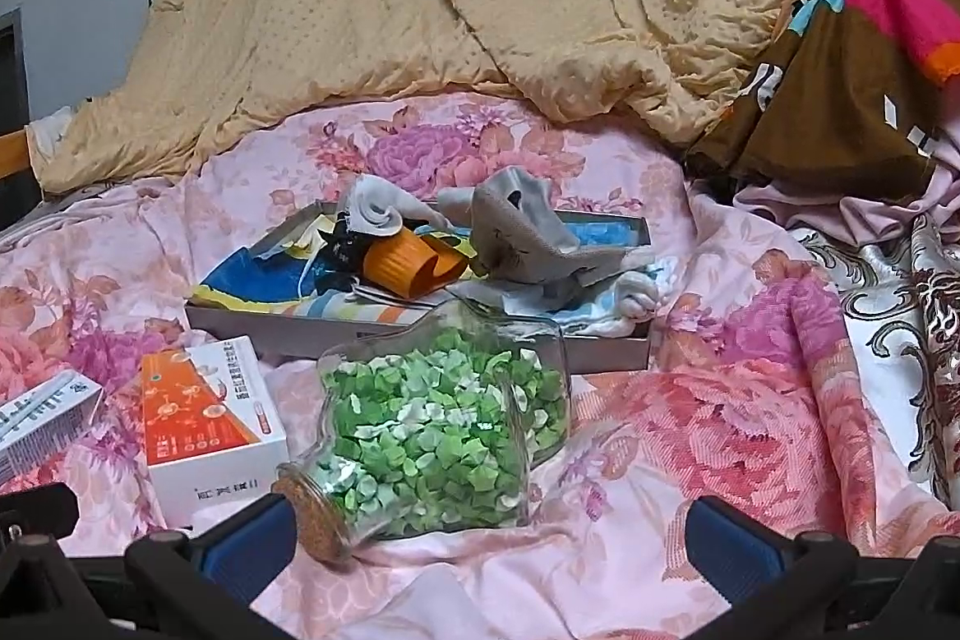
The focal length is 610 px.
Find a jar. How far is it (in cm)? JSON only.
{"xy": [443, 432], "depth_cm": 28.5}
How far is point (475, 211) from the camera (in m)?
0.364
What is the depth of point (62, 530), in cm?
15.6
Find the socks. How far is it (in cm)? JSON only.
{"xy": [525, 235], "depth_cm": 35.7}
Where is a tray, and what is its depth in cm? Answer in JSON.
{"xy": [278, 332], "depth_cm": 41.2}
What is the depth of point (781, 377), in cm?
35.2
